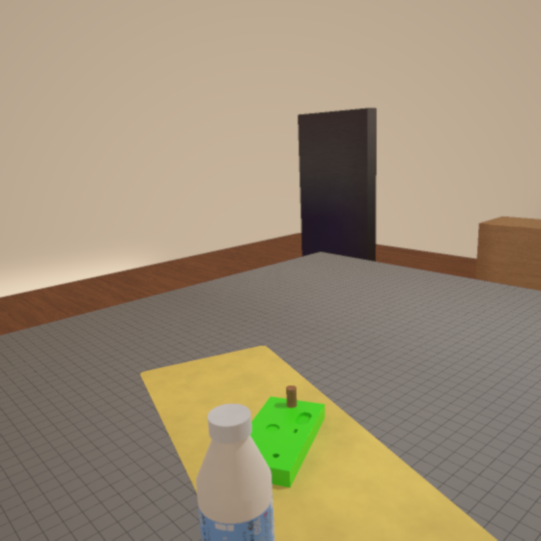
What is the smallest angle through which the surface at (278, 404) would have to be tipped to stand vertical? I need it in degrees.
roughly 90°

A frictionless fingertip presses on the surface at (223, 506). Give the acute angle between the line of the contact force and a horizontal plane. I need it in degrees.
roughly 1°

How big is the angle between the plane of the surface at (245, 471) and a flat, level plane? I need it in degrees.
roughly 67°

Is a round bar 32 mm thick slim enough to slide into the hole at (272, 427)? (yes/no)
no

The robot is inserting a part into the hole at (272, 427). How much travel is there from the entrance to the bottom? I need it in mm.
roughly 3 mm

